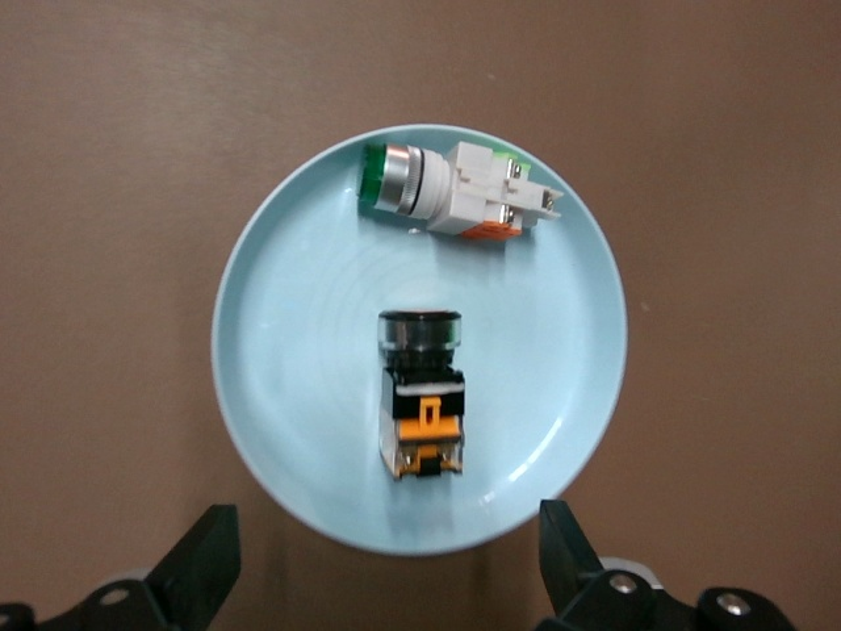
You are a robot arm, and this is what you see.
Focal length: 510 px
wrist cam up-down from the tool axis to the light blue plate at [317, 266] = Up 0.081 m.
depth of the light blue plate at [317, 266] = 0.219 m.
sideways move to the light blue plate at [317, 266] = Left 0.036 m.
